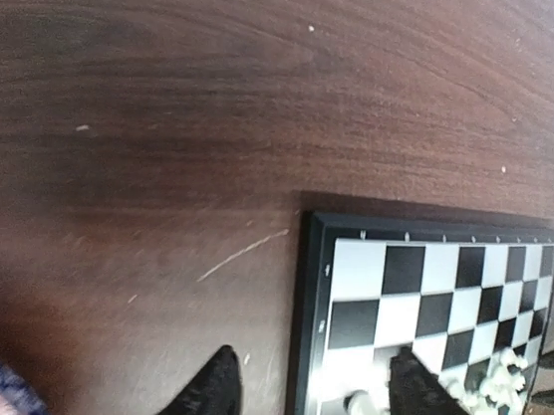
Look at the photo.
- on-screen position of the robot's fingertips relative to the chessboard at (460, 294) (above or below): below
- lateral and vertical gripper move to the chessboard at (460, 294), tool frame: 10 centimeters to the right; 7 centimeters down
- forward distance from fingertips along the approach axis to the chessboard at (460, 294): 10 centimeters
